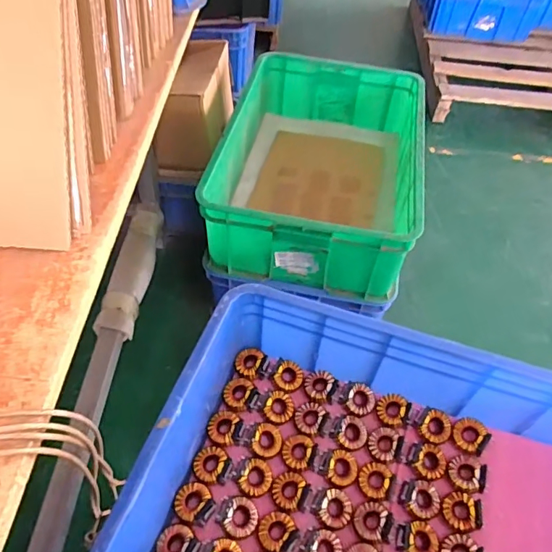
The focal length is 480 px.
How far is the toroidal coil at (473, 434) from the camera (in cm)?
70.3
